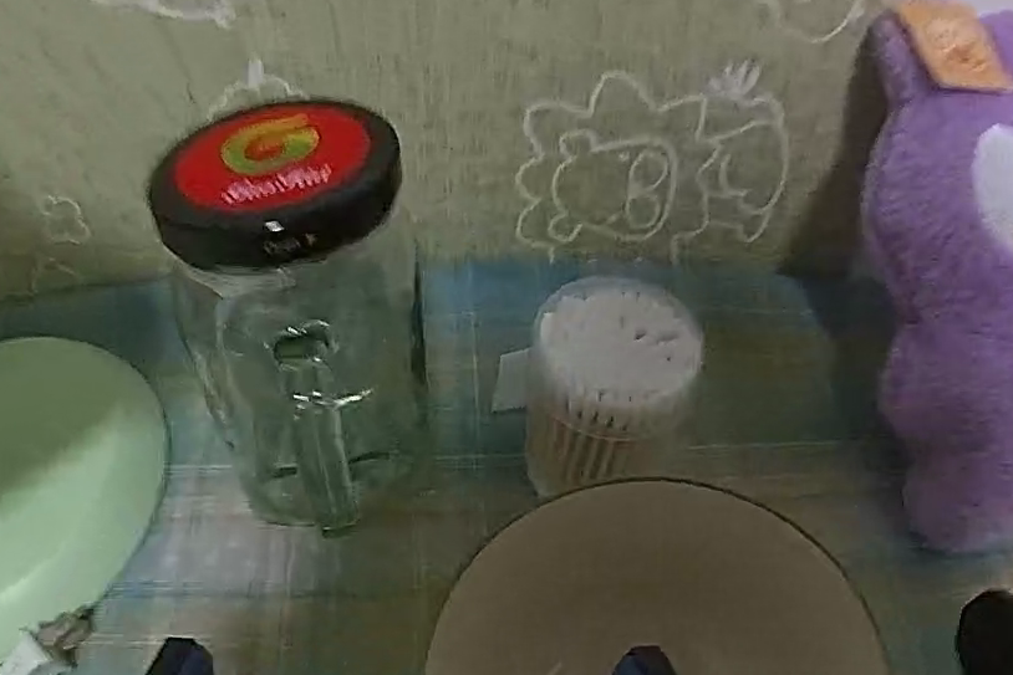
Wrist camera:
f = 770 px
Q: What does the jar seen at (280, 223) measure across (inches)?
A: 2.7 inches
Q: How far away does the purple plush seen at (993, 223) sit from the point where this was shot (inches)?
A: 8.1 inches
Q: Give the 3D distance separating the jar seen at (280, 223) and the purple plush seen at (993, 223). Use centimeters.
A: 24.3 centimeters
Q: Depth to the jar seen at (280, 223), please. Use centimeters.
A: 17.9 centimeters
